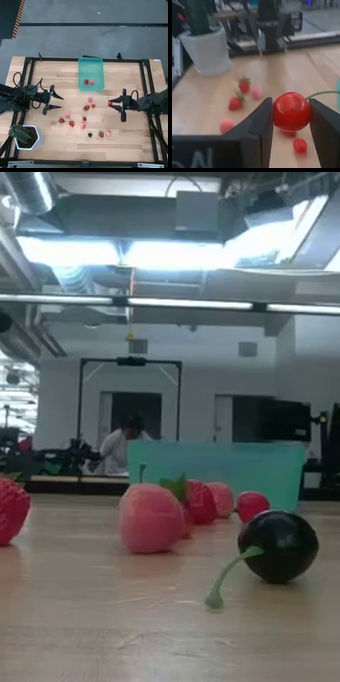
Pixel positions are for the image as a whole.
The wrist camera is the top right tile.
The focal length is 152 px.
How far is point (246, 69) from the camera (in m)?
0.560
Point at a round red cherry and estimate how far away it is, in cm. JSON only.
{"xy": [292, 112], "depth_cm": 9.2}
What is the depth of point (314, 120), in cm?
8.8
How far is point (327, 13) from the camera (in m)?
4.461
